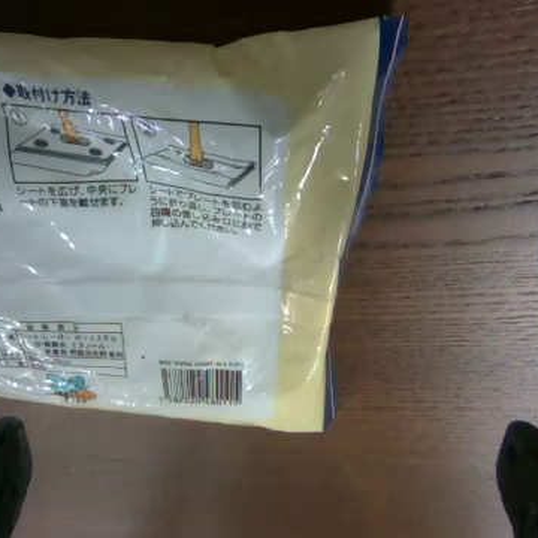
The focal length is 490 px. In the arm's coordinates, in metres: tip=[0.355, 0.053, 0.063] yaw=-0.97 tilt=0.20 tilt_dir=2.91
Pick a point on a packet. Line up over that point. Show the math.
Packet: at (78, 201)
Where the gripper would land: (286, 311)
Offset right in the image ≈ -0.052 m
Offset up in the image ≈ 0.031 m
Image right, in the arm's axes = (cos(yaw), sin(yaw)) = (cos(-0.97), sin(-0.97)) = (0.565, -0.825)
Image up, in the arm's axes = (-sin(yaw), cos(yaw)) = (0.825, 0.565)
Move = offset right × image right + offset up × image up = -0.052 × (0.565, -0.825) + 0.031 × (0.825, 0.565) = (-0.004, 0.060) m
Target = tip + move = (0.355, 0.053) + (-0.004, 0.060) = (0.351, 0.113) m
Distance to move = √((-0.004)² + 0.060²) = 0.060 m
Lined up before moving (within 0.02 m)? 0.060 ≥ 0.02, so no
